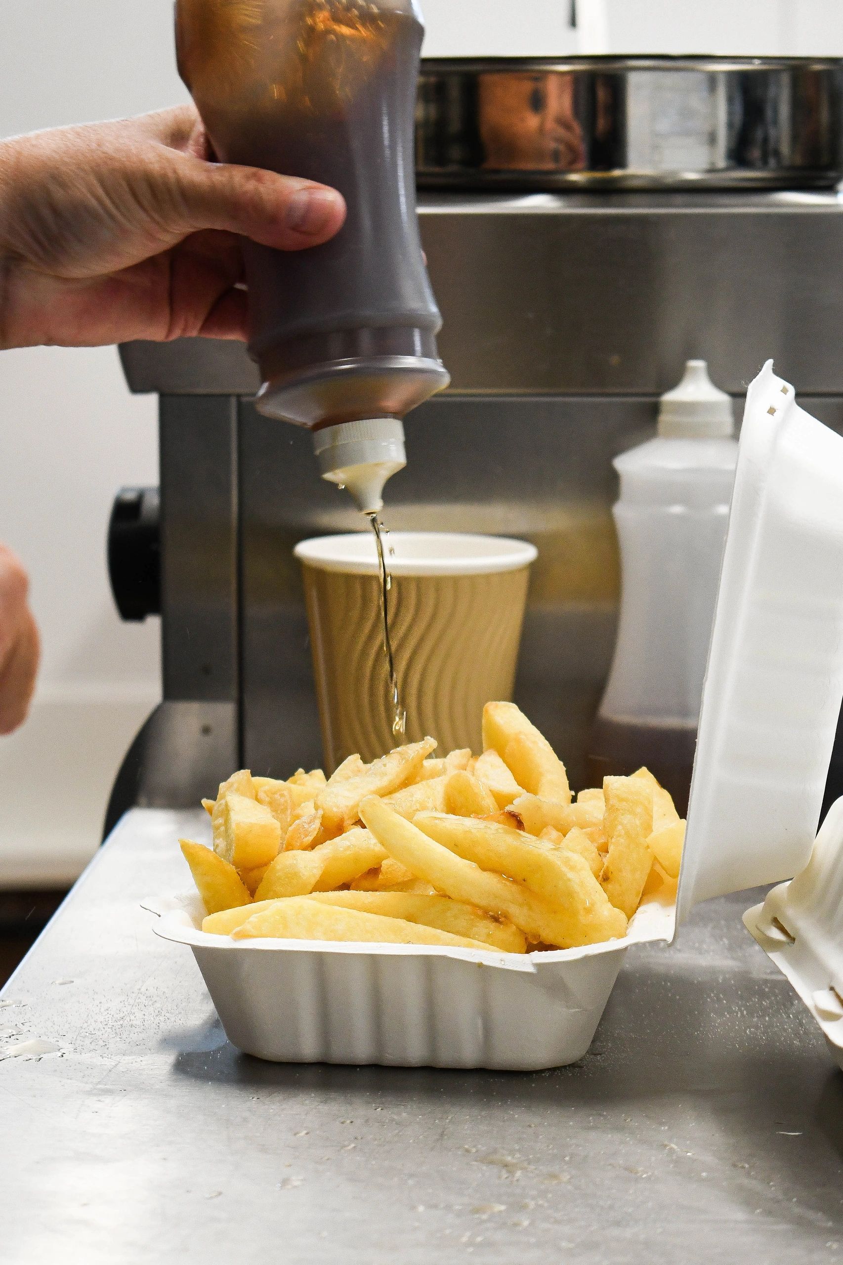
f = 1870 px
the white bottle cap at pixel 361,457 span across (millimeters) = 27
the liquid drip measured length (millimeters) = 74
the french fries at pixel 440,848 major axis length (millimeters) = 147
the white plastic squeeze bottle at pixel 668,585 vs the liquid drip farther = white plastic squeeze bottle
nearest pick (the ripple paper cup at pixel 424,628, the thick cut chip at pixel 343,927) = thick cut chip
